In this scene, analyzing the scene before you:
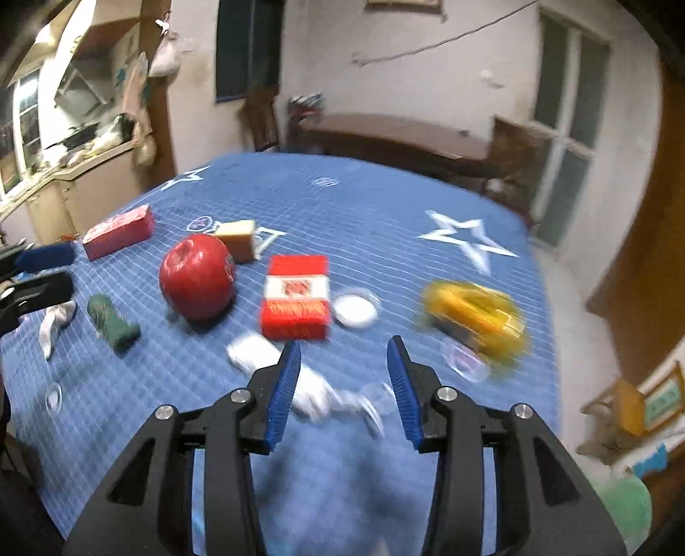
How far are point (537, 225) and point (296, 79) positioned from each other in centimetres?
239.7

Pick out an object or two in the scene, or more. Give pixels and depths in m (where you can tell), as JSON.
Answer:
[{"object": "long red box", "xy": [118, 231]}, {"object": "round clear lid", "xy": [355, 309]}, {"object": "small tan box", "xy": [238, 239], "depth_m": 0.258}, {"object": "dark green roll", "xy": [112, 323]}, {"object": "yellow wrapper", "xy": [475, 314], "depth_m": 0.205}, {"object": "red-and-white packet", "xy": [296, 295], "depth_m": 0.220}]

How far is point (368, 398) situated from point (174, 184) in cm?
58.2

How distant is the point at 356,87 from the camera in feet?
5.532

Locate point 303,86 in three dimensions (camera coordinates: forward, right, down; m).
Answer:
(1.818, -0.366, -1.730)

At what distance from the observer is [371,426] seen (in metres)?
0.161

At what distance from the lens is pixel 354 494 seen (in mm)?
124

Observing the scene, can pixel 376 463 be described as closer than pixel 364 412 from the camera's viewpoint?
Yes

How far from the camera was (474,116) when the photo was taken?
1.461 meters

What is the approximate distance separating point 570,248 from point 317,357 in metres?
2.410

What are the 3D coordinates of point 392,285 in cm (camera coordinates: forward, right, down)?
(26.9, 4.9, 0.3)

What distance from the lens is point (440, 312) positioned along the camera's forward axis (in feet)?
0.748

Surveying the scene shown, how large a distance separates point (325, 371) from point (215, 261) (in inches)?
4.80

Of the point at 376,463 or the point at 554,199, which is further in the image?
the point at 554,199

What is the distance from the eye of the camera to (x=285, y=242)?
31.5 cm

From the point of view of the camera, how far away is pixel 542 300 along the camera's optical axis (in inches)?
10.34

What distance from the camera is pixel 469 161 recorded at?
80.4cm

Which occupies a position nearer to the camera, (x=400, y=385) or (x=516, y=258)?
(x=400, y=385)
